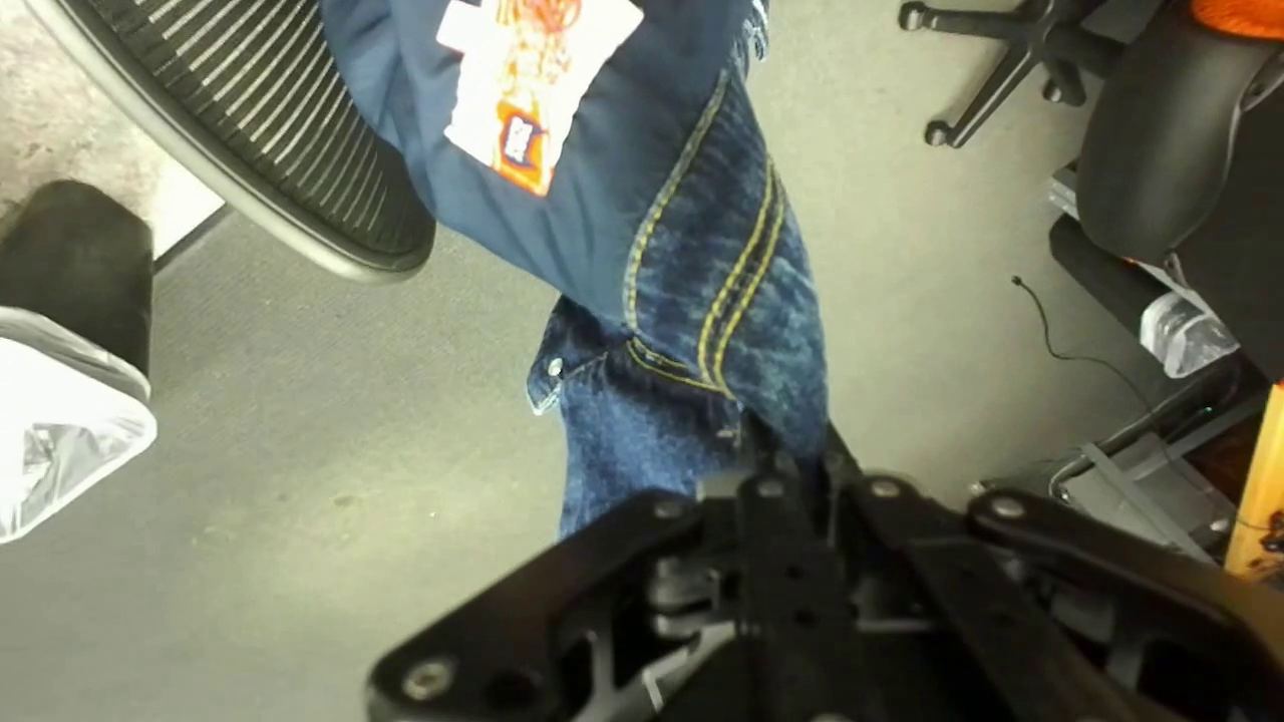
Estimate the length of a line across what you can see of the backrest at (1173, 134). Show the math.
Real size: about 22.4 cm
Edges: (1101, 95), (1229, 165)
Size in the image = sqrt((1229 - 1101)^2 + (165 - 95)^2) = 146 px
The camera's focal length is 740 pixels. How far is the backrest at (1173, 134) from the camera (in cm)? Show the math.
Distance from the camera = focal length * real size / size in the image = 740 * 22.4 / 146 = 113.5 cm
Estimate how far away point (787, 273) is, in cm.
14.3
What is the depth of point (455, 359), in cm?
188.3
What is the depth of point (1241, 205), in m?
1.142
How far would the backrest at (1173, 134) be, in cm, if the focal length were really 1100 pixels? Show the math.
Distance from the camera = focal length * real size / size in the image = 1100 * 22.4 / 146 = 168.8 cm
